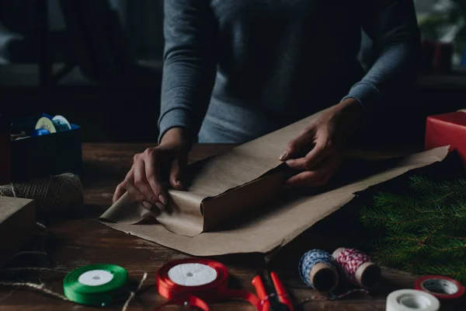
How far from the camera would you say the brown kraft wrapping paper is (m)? 1.50 m
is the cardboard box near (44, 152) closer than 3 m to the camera yes
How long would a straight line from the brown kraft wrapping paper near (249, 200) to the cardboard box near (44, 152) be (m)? 0.44 m
